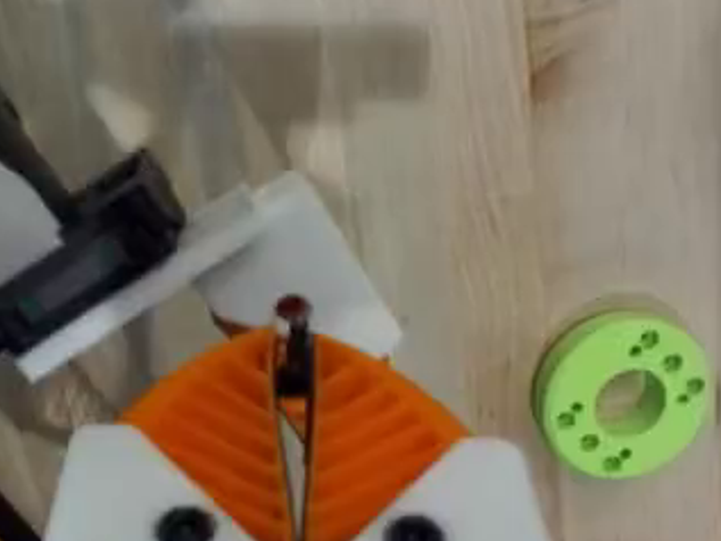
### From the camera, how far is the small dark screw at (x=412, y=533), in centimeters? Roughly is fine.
14 cm

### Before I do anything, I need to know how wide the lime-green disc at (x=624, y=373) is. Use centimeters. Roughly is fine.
9 cm

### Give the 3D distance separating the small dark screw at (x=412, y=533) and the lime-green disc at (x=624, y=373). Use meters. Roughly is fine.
0.34 m

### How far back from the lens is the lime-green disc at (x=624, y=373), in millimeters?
438 mm

